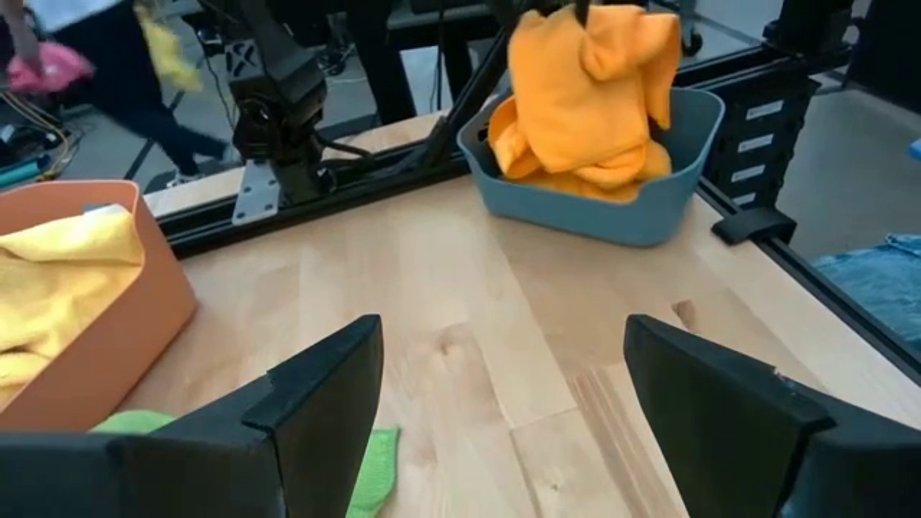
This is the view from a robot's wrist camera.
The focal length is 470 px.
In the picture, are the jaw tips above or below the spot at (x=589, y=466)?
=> In the picture, the jaw tips are above the spot at (x=589, y=466).
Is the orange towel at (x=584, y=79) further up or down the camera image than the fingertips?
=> In the camera image, the orange towel at (x=584, y=79) appears further up.
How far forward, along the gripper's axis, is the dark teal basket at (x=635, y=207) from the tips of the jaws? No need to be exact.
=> The dark teal basket at (x=635, y=207) is 25 cm ahead.
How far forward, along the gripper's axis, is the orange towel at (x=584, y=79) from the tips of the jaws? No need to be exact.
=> The orange towel at (x=584, y=79) is 28 cm ahead.
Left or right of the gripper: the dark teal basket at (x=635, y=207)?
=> It's right for the dark teal basket at (x=635, y=207).
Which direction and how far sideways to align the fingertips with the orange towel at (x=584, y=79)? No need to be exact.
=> Roughly 8 cm to the right.
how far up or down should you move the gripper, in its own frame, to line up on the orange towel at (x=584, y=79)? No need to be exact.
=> For the arm to point straight at the orange towel at (x=584, y=79), its up/down shift in the gripper frame is 7 cm up.
